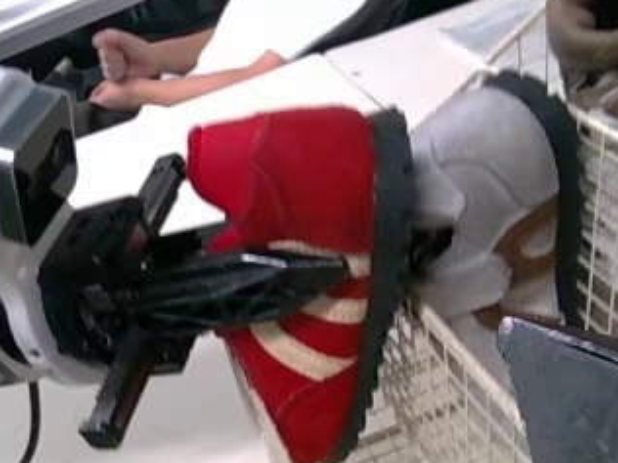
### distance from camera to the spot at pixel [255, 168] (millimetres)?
From the viewpoint of this photo, the spot at pixel [255, 168] is 226 millimetres away.

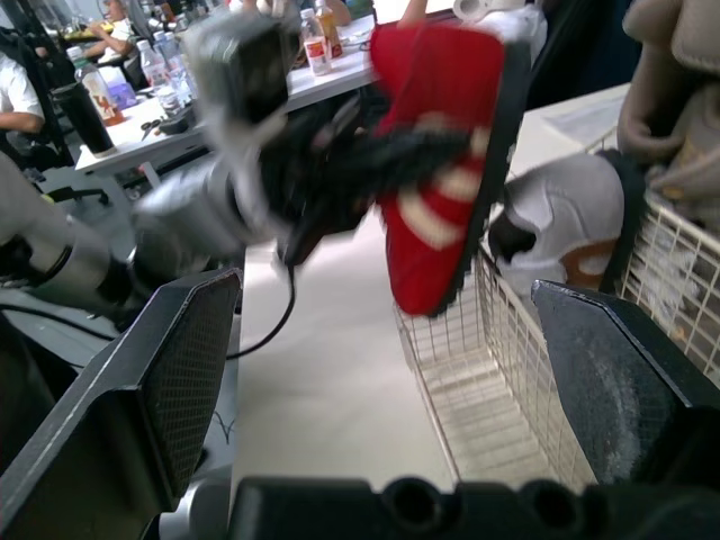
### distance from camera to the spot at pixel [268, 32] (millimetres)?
From the viewpoint of this photo, the spot at pixel [268, 32] is 215 millimetres away.

